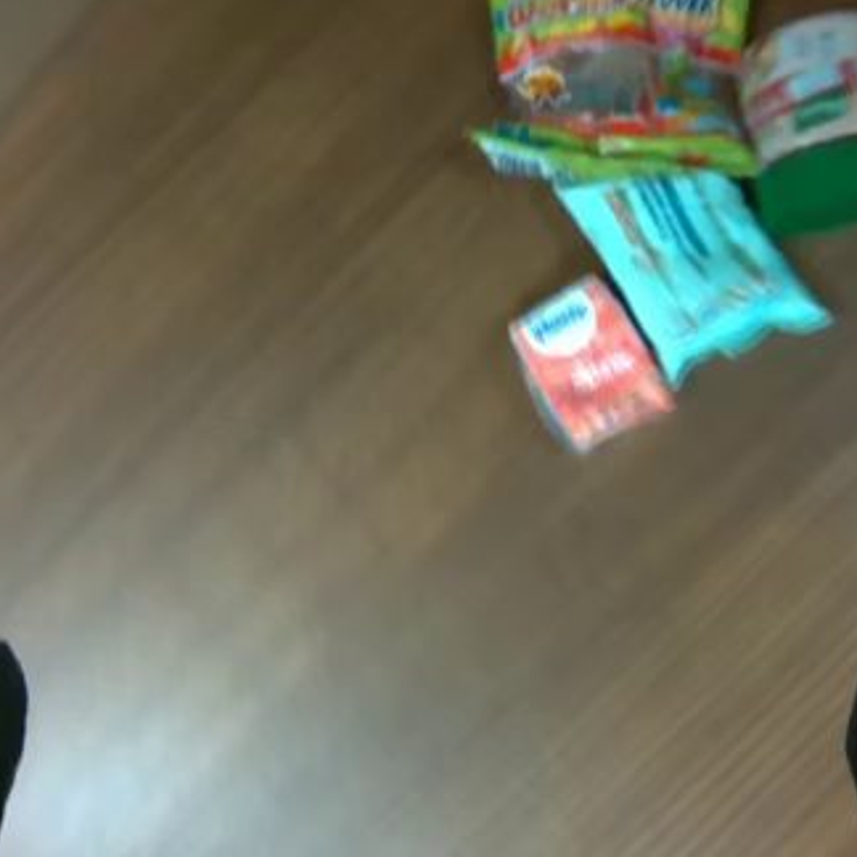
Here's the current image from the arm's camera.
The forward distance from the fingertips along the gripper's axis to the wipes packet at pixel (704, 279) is 12.8 inches.
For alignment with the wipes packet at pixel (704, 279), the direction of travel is right.
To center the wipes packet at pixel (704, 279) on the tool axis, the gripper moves 5.0 inches to the right and 2.3 inches down.
